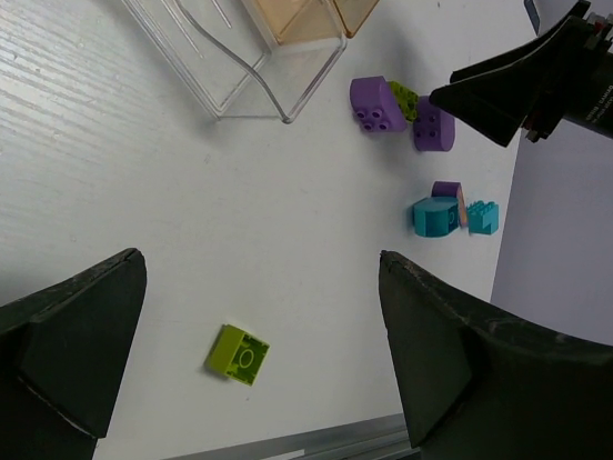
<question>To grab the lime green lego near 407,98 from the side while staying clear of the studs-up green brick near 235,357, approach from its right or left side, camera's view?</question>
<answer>right</answer>
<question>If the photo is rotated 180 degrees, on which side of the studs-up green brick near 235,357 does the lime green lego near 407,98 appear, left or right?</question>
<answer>left</answer>
